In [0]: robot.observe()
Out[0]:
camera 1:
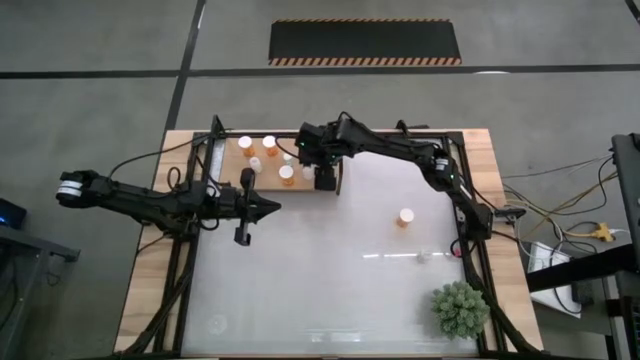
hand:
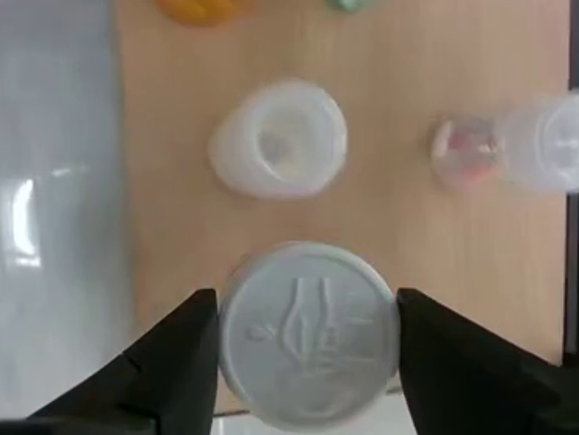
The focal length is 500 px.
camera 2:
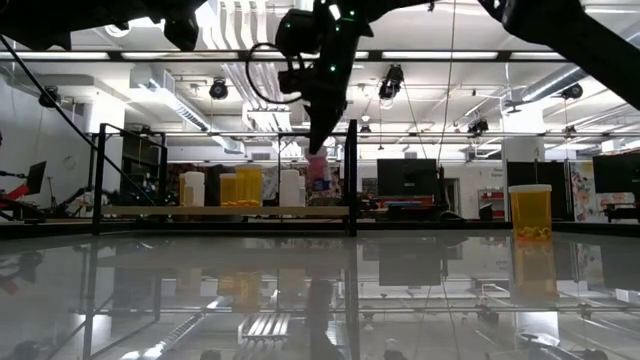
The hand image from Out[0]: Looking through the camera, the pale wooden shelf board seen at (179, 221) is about 189 mm away.
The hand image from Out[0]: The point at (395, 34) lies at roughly 207 mm from the camera.
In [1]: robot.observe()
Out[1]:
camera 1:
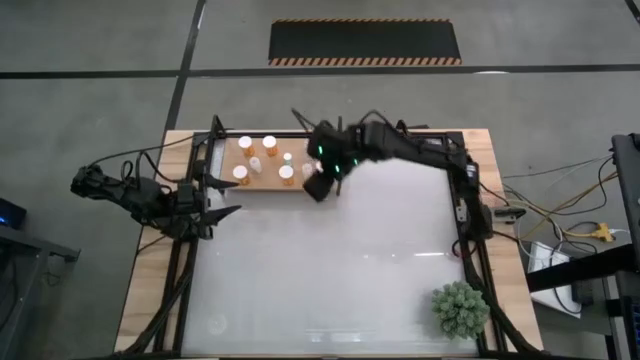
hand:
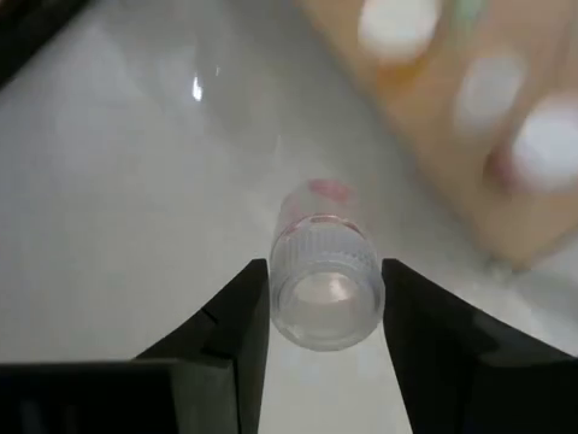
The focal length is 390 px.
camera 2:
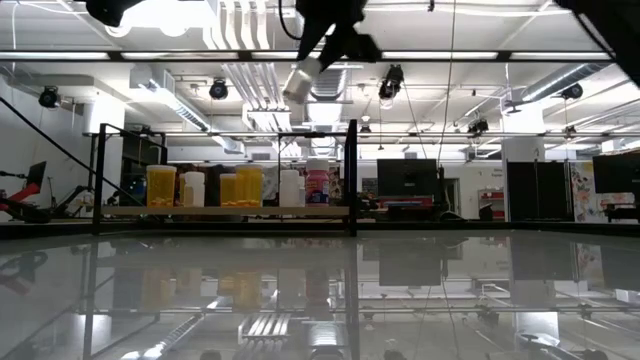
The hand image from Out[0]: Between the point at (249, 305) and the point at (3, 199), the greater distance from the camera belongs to the point at (3, 199).
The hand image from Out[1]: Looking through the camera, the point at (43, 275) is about 428 mm away.
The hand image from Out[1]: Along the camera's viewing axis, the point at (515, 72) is 263 mm out.
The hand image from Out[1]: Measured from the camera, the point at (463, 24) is 273 mm away.
